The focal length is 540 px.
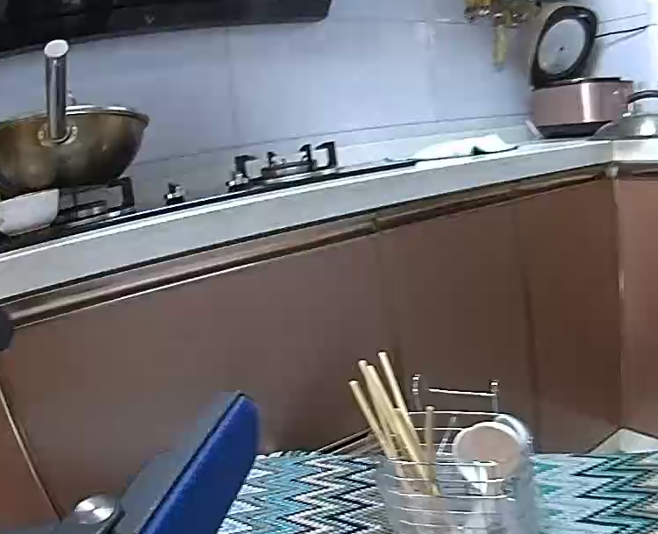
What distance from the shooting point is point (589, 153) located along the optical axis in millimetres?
983

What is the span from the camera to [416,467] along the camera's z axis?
1.547ft

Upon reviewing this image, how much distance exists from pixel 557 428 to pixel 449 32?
1.146m

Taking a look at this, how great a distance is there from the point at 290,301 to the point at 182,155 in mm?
624

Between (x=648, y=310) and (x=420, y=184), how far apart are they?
0.640 metres

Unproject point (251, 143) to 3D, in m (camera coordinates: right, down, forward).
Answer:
(-0.195, -0.291, 1.276)

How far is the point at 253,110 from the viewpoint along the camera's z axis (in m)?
1.265

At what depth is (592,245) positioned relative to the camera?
103.3 centimetres

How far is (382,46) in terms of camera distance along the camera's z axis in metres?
1.389

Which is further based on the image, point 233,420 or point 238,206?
point 238,206

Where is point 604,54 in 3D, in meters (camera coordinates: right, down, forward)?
(0.877, -0.712, 1.517)

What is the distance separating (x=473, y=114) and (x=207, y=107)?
0.803 metres

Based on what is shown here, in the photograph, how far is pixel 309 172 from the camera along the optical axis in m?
0.992

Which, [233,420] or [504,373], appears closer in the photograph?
[233,420]

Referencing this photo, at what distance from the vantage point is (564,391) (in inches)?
41.25

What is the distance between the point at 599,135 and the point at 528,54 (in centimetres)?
57.8

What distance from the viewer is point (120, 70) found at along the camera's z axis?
111.3 cm

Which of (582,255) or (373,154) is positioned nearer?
(582,255)

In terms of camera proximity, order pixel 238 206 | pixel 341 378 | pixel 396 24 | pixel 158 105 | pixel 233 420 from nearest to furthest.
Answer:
pixel 233 420
pixel 238 206
pixel 341 378
pixel 158 105
pixel 396 24

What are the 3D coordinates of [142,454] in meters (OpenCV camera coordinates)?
(-0.263, 0.246, 0.671)

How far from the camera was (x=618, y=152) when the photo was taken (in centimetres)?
100.2

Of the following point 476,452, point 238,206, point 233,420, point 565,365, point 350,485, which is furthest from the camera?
point 565,365

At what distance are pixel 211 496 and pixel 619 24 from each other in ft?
5.978
